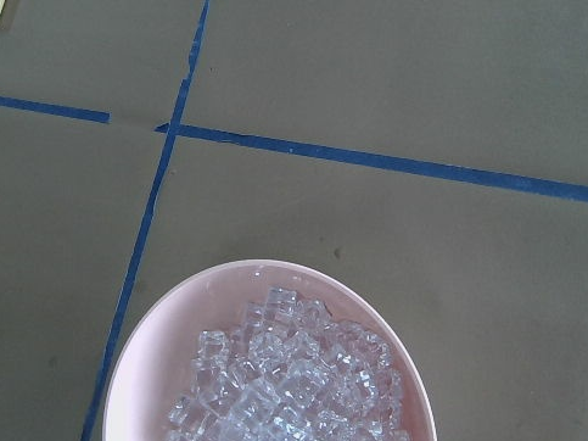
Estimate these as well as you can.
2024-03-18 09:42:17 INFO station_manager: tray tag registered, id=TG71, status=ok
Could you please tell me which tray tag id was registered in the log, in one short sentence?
The registered tray tag id is TG71.

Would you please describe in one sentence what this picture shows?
A pale pink bowl holding many clear, ice-like cubes sits on a grey-brown surface marked with crossing lines of blue tape.

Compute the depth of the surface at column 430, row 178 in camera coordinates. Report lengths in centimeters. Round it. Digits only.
41

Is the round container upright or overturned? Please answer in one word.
Upright

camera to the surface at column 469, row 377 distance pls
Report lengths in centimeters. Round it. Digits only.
38

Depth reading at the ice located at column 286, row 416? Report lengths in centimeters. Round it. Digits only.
36

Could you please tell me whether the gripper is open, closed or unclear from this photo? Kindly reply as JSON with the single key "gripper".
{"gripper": "unclear"}

